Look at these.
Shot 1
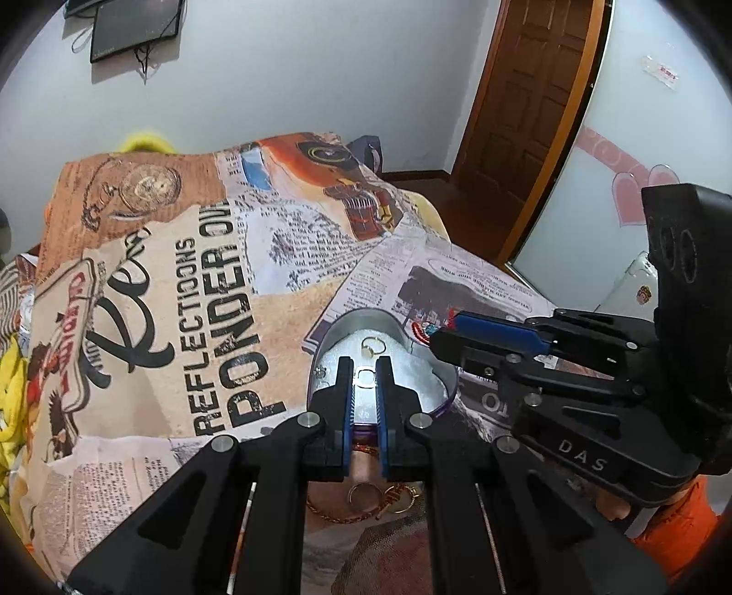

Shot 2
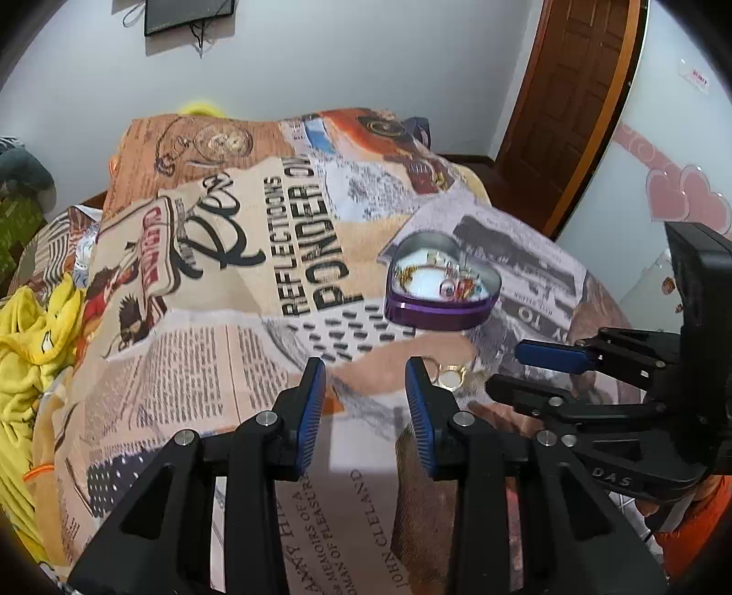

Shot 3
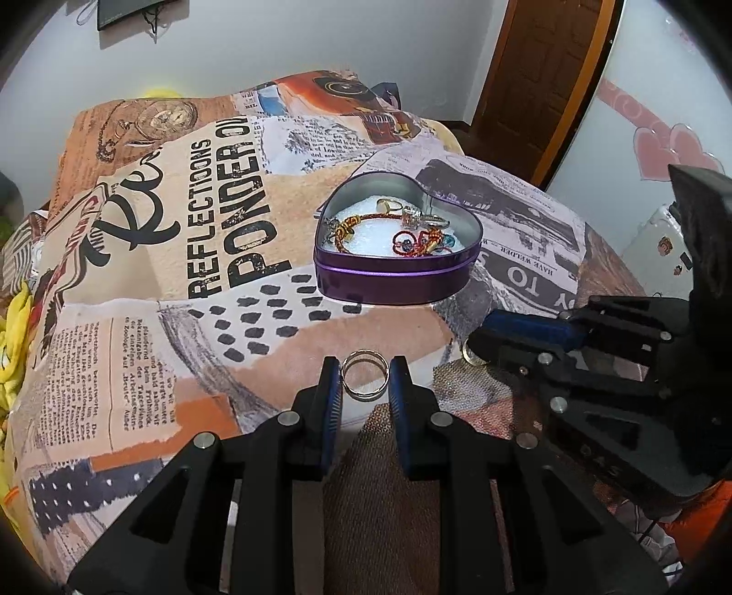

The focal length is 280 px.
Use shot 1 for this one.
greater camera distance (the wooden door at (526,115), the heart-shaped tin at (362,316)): The wooden door.
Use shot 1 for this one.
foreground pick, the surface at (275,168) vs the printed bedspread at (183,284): The printed bedspread at (183,284).
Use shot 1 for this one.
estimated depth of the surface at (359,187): 541 millimetres.
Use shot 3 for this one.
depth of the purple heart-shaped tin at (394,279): 145 millimetres.
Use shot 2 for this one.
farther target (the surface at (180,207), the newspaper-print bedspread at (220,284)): The surface at (180,207).
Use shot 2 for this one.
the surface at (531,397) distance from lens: 129 millimetres.
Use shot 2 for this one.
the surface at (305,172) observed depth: 350 millimetres.
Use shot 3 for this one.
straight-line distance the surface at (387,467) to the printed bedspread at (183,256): 183 millimetres.
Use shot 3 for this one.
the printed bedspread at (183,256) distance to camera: 168 millimetres.
